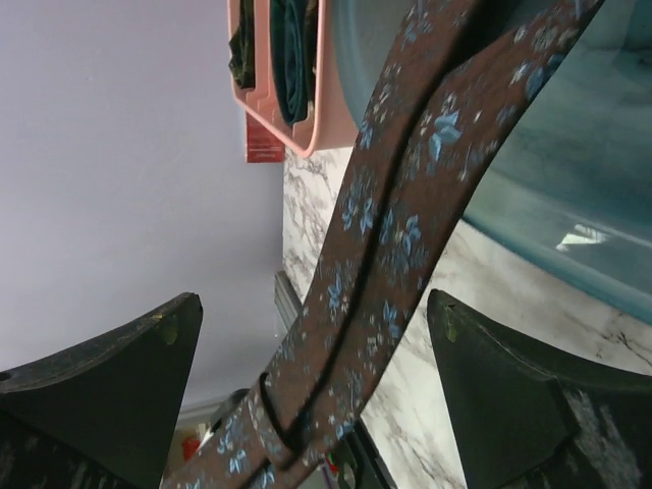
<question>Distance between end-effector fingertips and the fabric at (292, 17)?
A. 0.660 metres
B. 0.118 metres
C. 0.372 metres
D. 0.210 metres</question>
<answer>D</answer>
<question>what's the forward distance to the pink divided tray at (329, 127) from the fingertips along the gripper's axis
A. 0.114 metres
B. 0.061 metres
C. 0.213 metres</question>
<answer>A</answer>
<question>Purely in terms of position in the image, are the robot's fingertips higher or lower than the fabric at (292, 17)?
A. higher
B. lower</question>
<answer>B</answer>
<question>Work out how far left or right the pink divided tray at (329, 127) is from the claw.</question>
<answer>right 0.007 metres</answer>
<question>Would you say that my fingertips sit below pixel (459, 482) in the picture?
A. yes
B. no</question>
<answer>B</answer>
